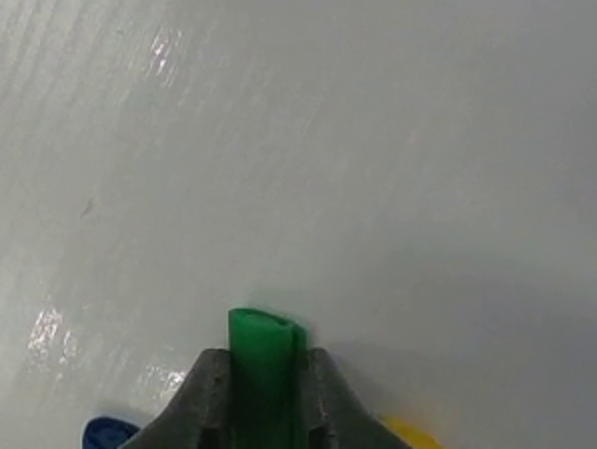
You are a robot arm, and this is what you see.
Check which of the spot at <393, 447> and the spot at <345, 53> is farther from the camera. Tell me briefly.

The spot at <345, 53> is further away.

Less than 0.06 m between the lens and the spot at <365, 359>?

nope

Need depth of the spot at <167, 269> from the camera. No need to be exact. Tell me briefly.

0.15 m or so.

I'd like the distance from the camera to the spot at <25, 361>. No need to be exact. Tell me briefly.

0.15 m, roughly.

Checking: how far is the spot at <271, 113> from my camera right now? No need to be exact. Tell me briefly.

Approximately 0.14 m.

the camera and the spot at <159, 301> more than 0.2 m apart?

nope

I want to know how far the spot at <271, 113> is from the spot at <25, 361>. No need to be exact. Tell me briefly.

I get 0.07 m.

